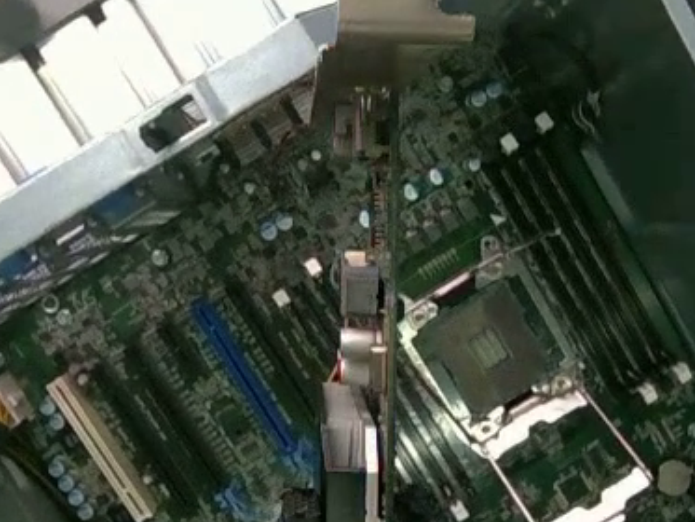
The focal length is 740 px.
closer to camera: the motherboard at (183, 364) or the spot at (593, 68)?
The spot at (593, 68) is in front.

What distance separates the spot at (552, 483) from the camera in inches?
Estimated at 15.6 inches.

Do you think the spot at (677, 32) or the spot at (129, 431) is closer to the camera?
I'd say the spot at (677, 32).

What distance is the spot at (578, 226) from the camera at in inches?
The spot at (578, 226) sits about 15.1 inches away.

